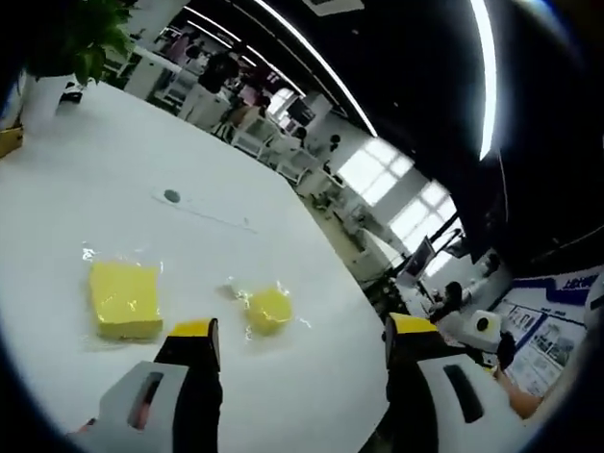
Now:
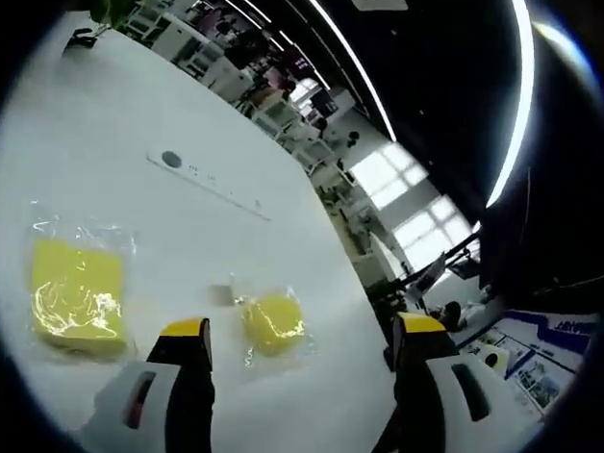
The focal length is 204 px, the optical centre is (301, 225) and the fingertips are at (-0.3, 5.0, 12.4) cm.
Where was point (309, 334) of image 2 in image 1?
[300, 317]
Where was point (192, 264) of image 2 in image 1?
[202, 272]
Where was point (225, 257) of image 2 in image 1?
[225, 265]
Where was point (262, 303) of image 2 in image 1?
[257, 297]
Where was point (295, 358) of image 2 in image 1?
[289, 336]
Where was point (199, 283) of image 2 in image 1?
[208, 285]
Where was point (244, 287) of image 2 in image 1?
[242, 284]
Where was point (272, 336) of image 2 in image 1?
[267, 321]
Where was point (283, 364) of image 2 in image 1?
[279, 341]
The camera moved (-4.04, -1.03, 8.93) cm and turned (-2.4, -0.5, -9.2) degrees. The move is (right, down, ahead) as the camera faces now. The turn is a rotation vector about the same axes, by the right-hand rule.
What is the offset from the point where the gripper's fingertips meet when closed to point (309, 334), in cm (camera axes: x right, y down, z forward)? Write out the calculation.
Same point in image 1: (300, 317)
Lens distortion: too large to triangulate
Depth by eye ≈ 31.6 cm
Right of the camera ≈ 1.3 cm
Down from the camera ≈ 18.7 cm
Offset = (right, down, depth) − fingertips = (1.3, 18.7, 31.6) − (-0.3, 5.0, 12.4) = (1.6, 13.7, 19.2) cm
Would closing now pinch that exact spot? no
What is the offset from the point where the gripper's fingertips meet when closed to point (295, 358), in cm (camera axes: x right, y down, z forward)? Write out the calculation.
Same point in image 1: (289, 336)
Lens distortion: too large to triangulate
Depth by eye ≈ 25.4 cm
Right of the camera ≈ -0.9 cm
Down from the camera ≈ 19.5 cm
Offset = (right, down, depth) − fingertips = (-0.9, 19.5, 25.4) − (-0.3, 5.0, 12.4) = (-0.6, 14.5, 13.0) cm
Would closing now pinch that exact spot? no
